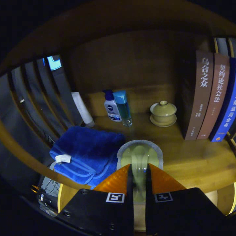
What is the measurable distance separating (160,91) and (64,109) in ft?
1.139

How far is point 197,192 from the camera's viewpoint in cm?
4.4

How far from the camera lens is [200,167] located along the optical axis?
0.559 feet

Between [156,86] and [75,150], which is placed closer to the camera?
[75,150]

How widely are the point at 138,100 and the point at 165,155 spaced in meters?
0.245

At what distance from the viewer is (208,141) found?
21.9 cm

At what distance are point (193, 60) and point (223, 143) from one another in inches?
10.75

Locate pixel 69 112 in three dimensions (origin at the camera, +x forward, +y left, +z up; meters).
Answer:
(0.378, 0.185, 0.026)

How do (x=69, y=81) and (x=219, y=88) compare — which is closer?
(x=219, y=88)

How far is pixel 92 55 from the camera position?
30.6 centimetres

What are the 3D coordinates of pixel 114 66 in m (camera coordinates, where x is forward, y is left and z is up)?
(0.322, 0.020, 0.196)

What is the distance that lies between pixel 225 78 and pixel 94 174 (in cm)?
36.7

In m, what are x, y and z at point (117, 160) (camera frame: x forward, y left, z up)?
(0.247, 0.006, -0.120)

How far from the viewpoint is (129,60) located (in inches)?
11.64

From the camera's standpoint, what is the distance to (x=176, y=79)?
298 mm

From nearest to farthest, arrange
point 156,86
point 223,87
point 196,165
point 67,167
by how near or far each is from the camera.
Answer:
point 223,87 → point 196,165 → point 67,167 → point 156,86

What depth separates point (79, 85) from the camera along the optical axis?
1.305ft

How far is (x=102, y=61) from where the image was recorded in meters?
0.316

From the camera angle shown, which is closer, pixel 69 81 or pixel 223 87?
pixel 223 87

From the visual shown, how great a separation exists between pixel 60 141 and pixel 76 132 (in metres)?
0.058

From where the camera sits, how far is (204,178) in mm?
140

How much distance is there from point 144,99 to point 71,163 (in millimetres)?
334

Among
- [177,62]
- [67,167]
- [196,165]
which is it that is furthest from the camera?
[177,62]
